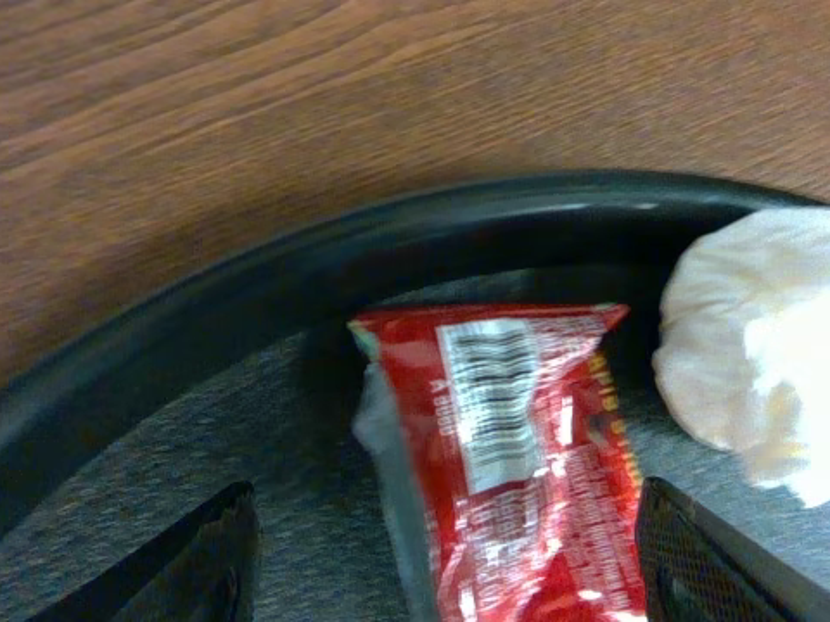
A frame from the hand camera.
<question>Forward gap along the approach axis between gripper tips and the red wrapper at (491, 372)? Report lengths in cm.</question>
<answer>Around 1.9 cm forward.</answer>
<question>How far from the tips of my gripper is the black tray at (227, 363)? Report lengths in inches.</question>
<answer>I'd put it at 2.1 in.</answer>
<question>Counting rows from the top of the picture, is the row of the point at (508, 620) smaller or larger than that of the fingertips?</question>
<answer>The row number is larger for the point at (508, 620).</answer>
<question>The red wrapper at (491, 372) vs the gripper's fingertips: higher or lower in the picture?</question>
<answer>The red wrapper at (491, 372) is higher in the picture.</answer>
